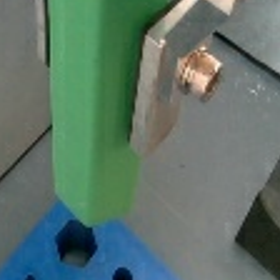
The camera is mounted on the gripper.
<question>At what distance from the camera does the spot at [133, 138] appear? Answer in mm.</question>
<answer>Looks like 156mm.</answer>
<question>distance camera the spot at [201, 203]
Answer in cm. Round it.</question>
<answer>It's about 50cm away.</answer>
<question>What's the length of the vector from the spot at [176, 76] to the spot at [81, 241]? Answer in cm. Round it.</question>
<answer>About 32cm.</answer>
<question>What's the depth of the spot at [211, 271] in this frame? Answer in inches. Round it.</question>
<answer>Its depth is about 18in.</answer>
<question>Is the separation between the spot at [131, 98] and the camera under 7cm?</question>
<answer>no</answer>
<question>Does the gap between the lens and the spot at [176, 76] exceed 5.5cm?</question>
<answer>yes</answer>
